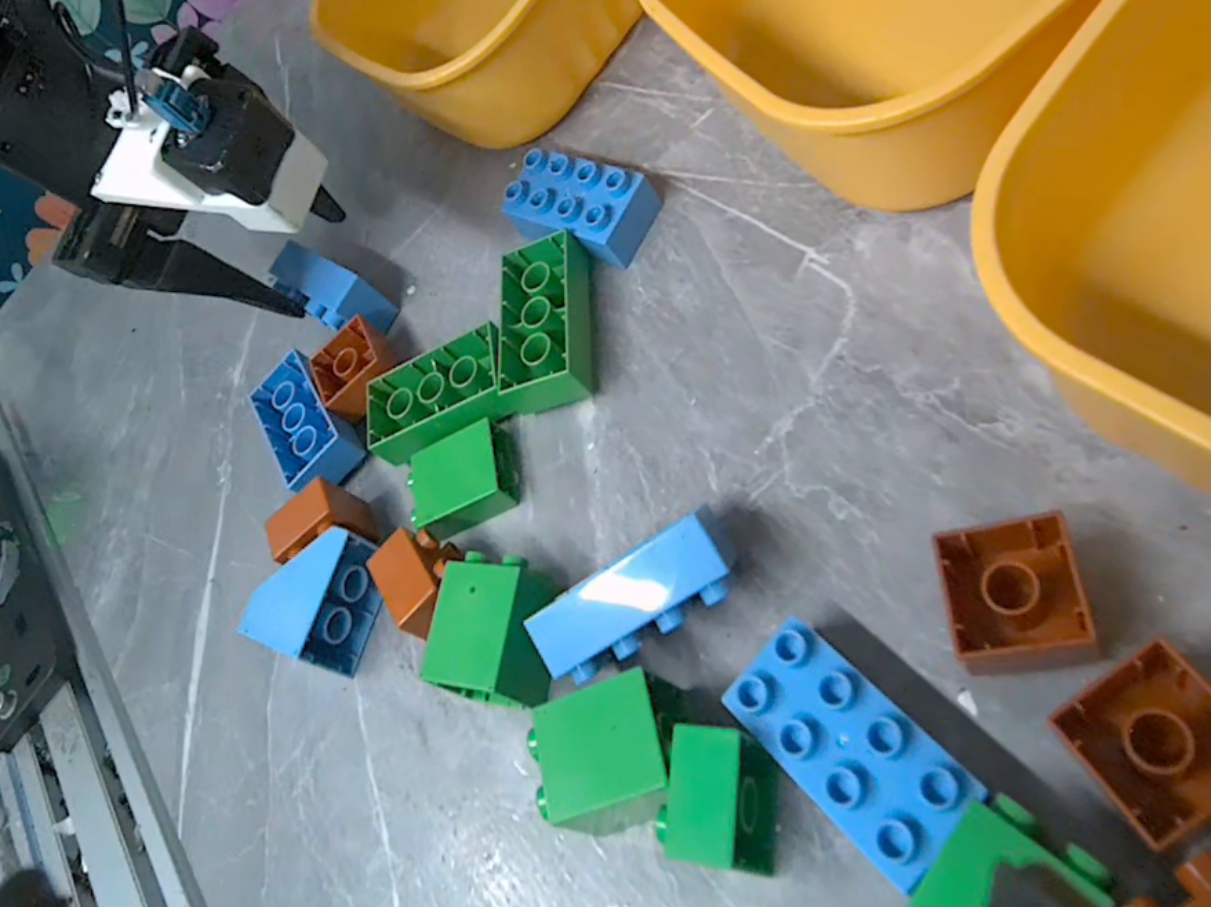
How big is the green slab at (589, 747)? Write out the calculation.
Physical span ≈ 4.1 cm
Endpoints: (529, 742), (665, 755)
Span in the image = √((665 - 529)² + (755 - 742)²) = 137 px
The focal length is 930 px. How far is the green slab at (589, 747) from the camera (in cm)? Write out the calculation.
Distance from the camera = focal length × physical span / span in the image = 930 × 4.1 / 137 = 27.8 cm
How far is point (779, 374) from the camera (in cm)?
31.9
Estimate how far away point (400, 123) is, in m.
0.507
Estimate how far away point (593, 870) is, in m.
0.282
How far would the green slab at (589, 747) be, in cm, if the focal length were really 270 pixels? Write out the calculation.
Distance from the camera = focal length × physical span / span in the image = 270 × 4.1 / 137 = 8.1 cm
